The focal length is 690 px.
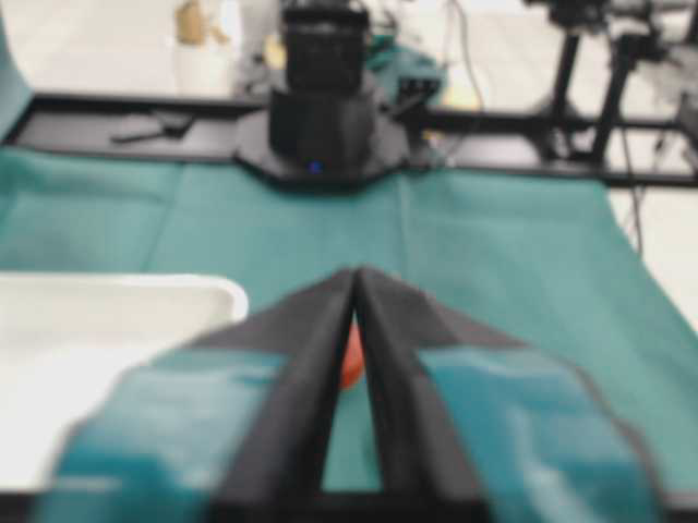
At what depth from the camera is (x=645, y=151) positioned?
93.5cm

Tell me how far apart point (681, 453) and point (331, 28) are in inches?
29.38

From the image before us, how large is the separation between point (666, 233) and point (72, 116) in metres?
1.95

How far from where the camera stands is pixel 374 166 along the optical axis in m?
0.81

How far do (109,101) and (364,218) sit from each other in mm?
434

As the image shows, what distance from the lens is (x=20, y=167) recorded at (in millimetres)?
778

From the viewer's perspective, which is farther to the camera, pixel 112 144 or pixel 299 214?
pixel 112 144

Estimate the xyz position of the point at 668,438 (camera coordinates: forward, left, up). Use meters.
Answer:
(0.087, -0.042, -0.023)

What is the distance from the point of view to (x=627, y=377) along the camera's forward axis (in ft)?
0.30

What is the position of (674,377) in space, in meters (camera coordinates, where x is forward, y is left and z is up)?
(0.091, -0.045, -0.016)

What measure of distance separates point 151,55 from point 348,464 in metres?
2.81

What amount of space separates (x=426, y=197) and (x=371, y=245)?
0.13m

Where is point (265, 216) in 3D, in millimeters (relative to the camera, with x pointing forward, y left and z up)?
(728, 75, 42)

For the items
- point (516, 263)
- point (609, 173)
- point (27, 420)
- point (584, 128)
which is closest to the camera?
point (27, 420)

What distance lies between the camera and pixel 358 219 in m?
0.73

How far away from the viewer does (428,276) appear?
0.65 m

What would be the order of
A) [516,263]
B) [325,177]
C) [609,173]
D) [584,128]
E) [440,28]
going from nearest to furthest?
[516,263] → [325,177] → [609,173] → [584,128] → [440,28]

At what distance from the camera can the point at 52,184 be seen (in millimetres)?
757

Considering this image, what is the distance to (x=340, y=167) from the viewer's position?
0.80 meters

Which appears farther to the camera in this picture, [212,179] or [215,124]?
[215,124]

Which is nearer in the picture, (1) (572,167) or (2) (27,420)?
(2) (27,420)

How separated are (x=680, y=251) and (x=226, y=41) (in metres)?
1.71

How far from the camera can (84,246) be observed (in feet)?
2.16
